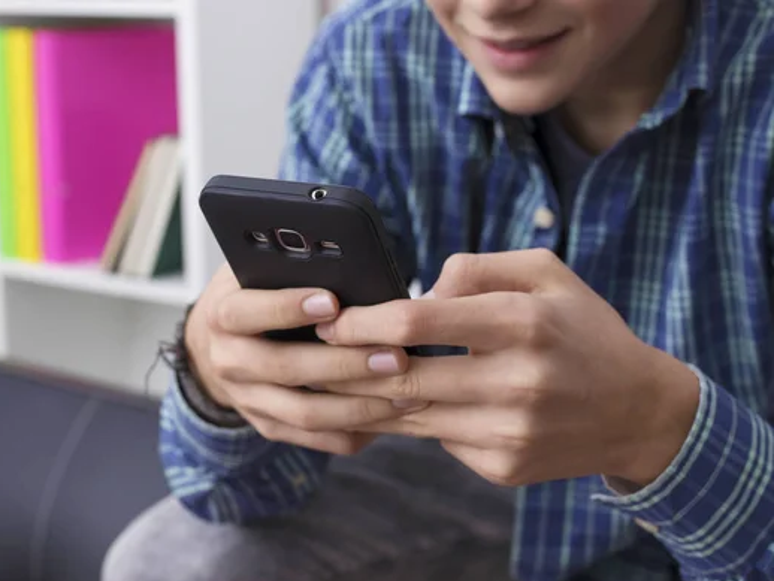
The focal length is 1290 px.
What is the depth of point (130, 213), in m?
1.727
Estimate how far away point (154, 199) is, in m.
1.703
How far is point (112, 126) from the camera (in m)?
1.748
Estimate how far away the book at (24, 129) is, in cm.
176.1
